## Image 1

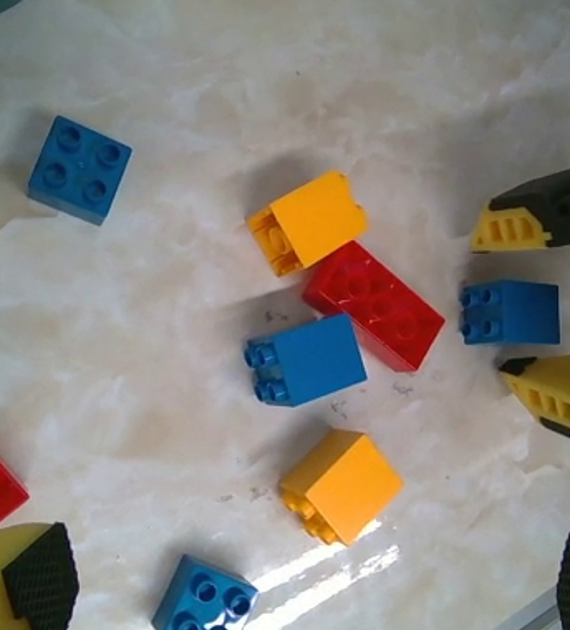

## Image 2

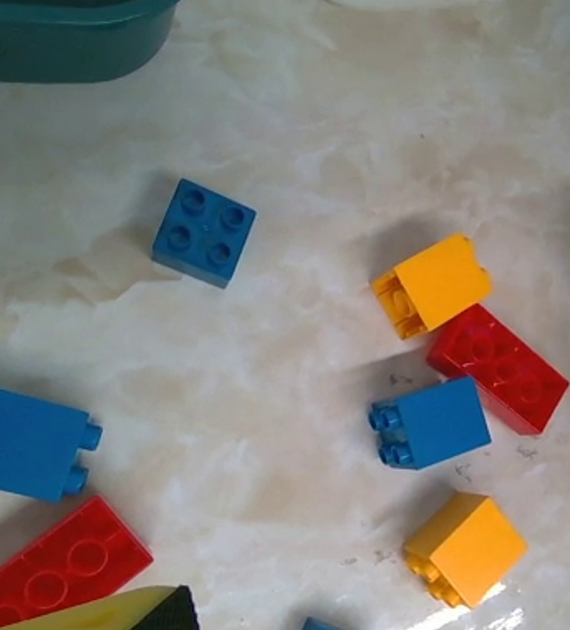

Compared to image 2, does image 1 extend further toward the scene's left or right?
right
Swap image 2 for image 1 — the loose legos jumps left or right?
left
